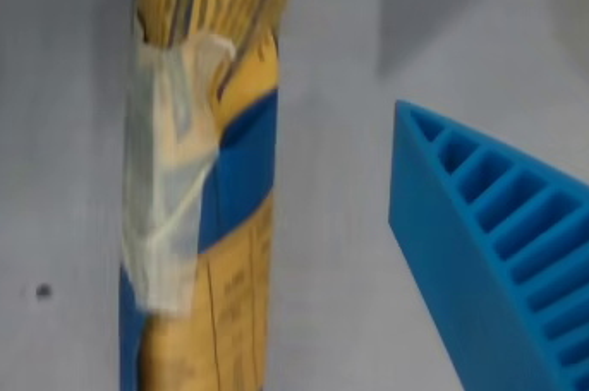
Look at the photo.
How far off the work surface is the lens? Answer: about 210 mm
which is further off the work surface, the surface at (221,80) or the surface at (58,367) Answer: the surface at (221,80)
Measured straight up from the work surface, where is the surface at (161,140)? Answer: about 36 mm
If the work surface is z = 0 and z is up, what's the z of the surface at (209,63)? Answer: about 31 mm
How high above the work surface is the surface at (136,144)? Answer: about 32 mm
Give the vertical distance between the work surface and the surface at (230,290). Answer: about 29 mm
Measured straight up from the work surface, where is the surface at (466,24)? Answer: about 0 mm
